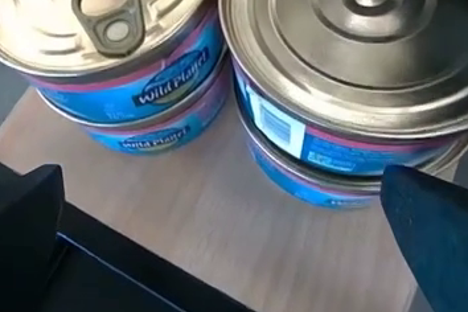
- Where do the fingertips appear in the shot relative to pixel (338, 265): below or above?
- Above.
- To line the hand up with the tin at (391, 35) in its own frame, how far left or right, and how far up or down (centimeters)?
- Right 4.4 cm; up 3.5 cm.
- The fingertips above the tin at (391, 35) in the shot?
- No.
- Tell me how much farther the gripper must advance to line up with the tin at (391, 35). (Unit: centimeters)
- 1.5 cm.
